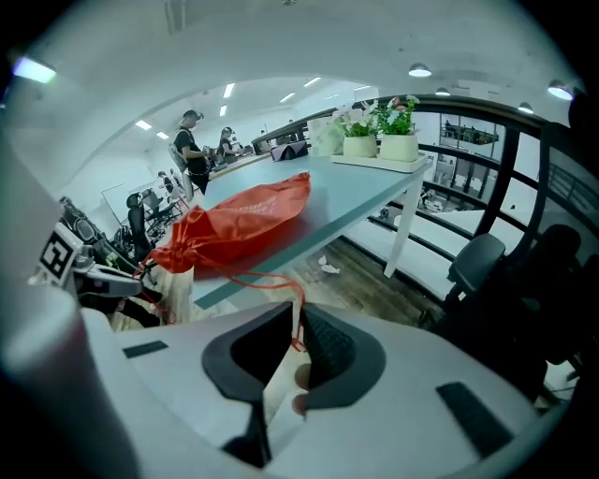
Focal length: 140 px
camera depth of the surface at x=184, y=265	147 mm
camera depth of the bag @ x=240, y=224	135 mm
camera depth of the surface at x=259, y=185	311 mm
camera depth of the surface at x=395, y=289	757 mm
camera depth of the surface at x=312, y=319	87 mm
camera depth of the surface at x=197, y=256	138 mm
